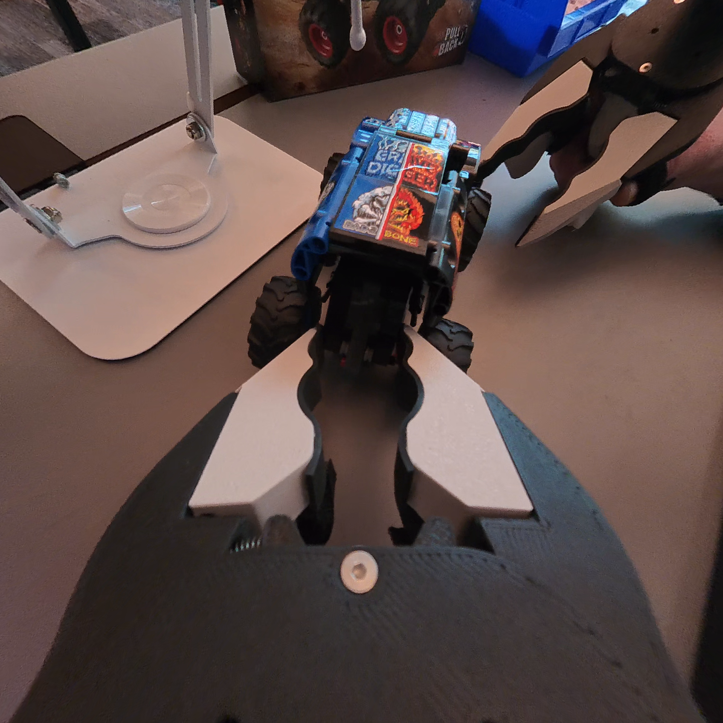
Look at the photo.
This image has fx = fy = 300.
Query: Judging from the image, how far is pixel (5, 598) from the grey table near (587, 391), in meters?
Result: 0.336 meters
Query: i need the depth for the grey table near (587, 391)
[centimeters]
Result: 20.8 centimeters
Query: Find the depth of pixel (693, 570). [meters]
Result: 0.167 meters
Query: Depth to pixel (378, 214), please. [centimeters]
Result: 10.6 centimeters
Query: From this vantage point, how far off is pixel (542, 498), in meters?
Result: 0.064 meters
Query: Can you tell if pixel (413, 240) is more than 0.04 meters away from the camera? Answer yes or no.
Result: yes
